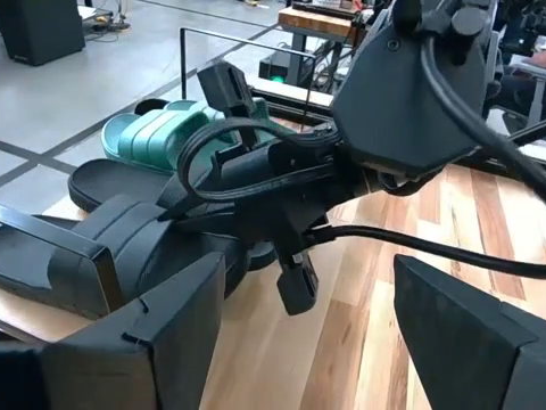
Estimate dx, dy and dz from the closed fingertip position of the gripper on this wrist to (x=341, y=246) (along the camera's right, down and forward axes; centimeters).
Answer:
(7.5, 3.3, 35.9)

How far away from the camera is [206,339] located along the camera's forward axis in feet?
0.287

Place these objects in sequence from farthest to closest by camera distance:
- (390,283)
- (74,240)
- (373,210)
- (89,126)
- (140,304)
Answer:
1. (89,126)
2. (373,210)
3. (390,283)
4. (74,240)
5. (140,304)

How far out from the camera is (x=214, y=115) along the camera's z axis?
0.498 m

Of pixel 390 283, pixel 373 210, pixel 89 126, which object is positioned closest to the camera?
pixel 390 283

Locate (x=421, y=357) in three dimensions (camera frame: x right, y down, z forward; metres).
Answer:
(0.036, 0.037, 0.087)

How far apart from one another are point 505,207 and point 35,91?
9.717ft

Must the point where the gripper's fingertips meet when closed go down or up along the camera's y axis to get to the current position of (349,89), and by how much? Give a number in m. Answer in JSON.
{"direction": "up", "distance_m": 0.076}

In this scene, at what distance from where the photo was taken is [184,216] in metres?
0.298

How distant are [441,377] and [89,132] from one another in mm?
2490

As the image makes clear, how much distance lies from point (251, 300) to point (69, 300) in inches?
6.89

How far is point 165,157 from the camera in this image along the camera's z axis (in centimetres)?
42.6

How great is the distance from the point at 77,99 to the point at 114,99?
0.770ft

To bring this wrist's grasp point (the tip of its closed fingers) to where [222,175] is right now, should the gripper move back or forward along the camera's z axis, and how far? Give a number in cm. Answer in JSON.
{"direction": "forward", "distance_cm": 15.8}

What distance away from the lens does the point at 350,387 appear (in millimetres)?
325

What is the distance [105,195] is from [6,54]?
3.563 meters

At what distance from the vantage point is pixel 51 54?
300.8cm

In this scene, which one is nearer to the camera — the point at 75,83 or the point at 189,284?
the point at 189,284

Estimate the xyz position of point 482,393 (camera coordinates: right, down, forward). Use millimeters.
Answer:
(38, 34, 65)

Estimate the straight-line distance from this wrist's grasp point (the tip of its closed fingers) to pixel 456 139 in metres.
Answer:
0.107

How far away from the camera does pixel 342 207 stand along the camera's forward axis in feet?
1.756

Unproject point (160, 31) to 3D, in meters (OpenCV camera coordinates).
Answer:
(-1.231, -1.908, 4.073)

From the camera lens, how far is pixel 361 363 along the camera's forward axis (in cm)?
34.4

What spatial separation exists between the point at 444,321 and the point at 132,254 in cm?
24.6

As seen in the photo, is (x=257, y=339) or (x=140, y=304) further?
(x=257, y=339)

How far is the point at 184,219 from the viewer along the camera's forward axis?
0.976 feet

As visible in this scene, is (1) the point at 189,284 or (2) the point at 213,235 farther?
(2) the point at 213,235
